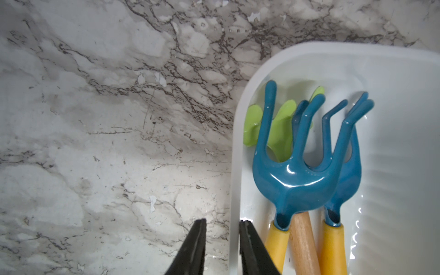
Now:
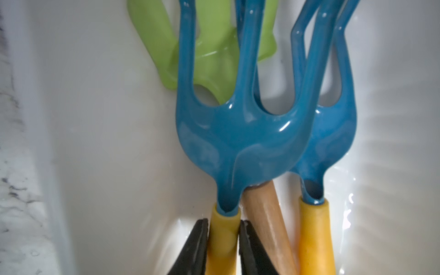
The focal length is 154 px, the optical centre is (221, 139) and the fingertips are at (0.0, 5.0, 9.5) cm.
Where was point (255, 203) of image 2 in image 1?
[297, 223]
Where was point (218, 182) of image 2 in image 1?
[276, 208]
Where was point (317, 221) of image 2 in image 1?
[335, 238]
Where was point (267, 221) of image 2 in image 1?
[304, 235]
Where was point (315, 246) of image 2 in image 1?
[333, 255]
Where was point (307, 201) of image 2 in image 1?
[328, 223]
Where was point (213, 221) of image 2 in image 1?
[272, 233]
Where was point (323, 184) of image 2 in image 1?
[339, 213]
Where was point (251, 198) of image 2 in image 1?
[295, 219]
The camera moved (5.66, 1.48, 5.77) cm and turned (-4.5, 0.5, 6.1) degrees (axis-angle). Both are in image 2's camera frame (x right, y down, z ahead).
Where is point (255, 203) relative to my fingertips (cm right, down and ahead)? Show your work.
Same point in image 1: (297, 223)
Lens distortion: small
Without the rotation = (297, 223) rotated by (4.5, -0.5, -6.1) degrees = (300, 200)
Shift in x = 300 - 255 = 45 px
Pixels from centre = 300 - 221 = 79 px
Depth = (focal length * move right - pixels from centre * move ahead) / shift = (154 * 5.66 - 79 * 5.77) / 45 = (871.64 - 455.83) / 45 = 415.81 / 45 = 9.2 cm
Right of the camera ~ 2.0 cm
Down from the camera ~ 3.6 cm
From the fingertips = (right, down, depth) - fingertips = (2.0, 3.6, 9.2) - (0.0, 5.0, 9.5) = (2.0, -1.4, -0.3) cm
Would the fingertips close on that exact spot? maybe
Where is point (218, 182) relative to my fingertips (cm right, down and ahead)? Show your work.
Same point in image 1: (276, 208)
Lens distortion: small
Without the rotation = (276, 208) rotated by (4.5, -0.5, -6.1) degrees = (279, 188)
Shift in x = 279 - 218 = 61 px
Pixels from centre = 279 - 221 = 58 px
Depth = (focal length * move right - pixels from centre * move ahead) / shift = (154 * 5.66 - 58 * 5.77) / 61 = (871.64 - 334.66) / 61 = 536.98 / 61 = 8.8 cm
Right of the camera ~ -0.2 cm
Down from the camera ~ 2.3 cm
From the fingertips = (right, down, depth) - fingertips = (-0.2, 2.3, 8.8) - (0.0, 5.0, 9.5) = (-0.2, -2.7, -0.7) cm
Would the fingertips close on that exact spot? no
